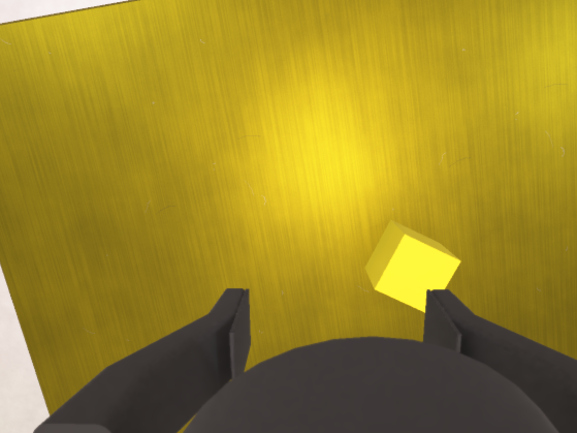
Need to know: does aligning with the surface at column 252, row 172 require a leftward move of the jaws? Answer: Yes
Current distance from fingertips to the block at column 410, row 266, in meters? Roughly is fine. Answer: 0.13 meters
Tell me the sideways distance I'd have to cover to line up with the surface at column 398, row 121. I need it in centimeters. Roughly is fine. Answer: 5 centimeters to the right
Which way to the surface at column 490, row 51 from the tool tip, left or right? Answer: Right
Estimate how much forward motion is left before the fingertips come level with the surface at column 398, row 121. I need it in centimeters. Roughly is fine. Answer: 15 centimeters
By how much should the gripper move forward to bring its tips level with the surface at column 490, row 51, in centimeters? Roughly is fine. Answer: 16 centimeters
